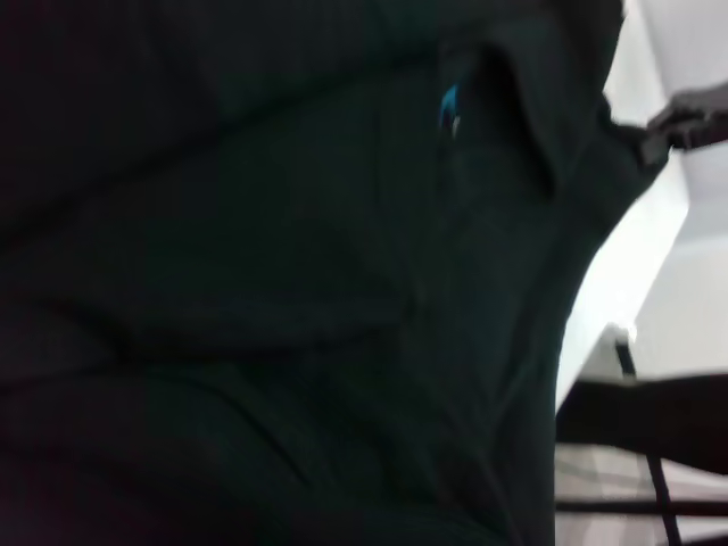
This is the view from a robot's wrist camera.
Q: Is the surface at (706, 63) less than 53cm from the camera?
A: no
Q: Estimate the camera's range to the surface at (644, 77). Answer in cm. Round it. Tell me briefly.
A: Approximately 72cm.
Q: So how far away from us is the surface at (710, 76) in this picture in cm? Round it. Tell me briefly.
A: 78cm, roughly.
Q: How far would I have to move to get from the surface at (726, 168) to the surface at (710, 76) in a straight line in cm? Round it. Tell me briefly.
A: Around 11cm.
Q: The surface at (705, 75) is how far from the camera in cm? Round it. Answer in a sentence.
A: The depth is 78cm.
Q: What depth would a depth sensor at the camera report for the surface at (703, 32) in cm? Round it. Answer in a sentence.
A: I'd estimate 77cm.
